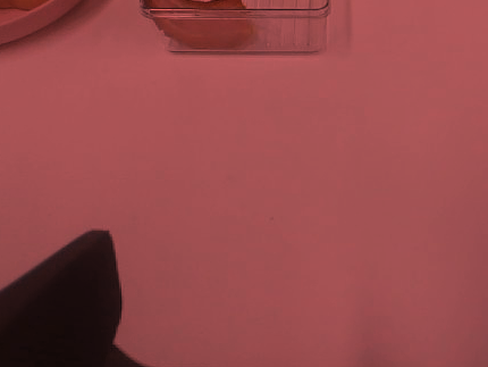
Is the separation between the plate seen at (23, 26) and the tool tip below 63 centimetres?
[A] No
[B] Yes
B

